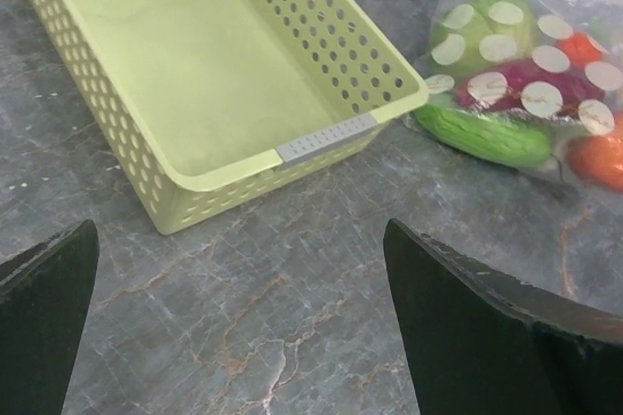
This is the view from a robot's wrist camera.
Does the orange peach appear on the left or right relative to the tool tip?
[A] right
[B] left
A
If I'm looking through this camera, how far away is the green cabbage?
[A] 6.6 inches
[B] 10.6 inches
[C] 17.0 inches
C
How far is the cucumber from where the fingertips are?
[A] 26.2 inches
[B] 13.3 inches
[C] 51.4 inches
[D] 6.8 inches
B
Question for the scene: gripper goes 3.7 inches ahead in its facing direction — is the orange peach still beyond it?
[A] No
[B] Yes
B
Relative to my gripper, is the green cabbage on the left or the right?
[A] left
[B] right
B
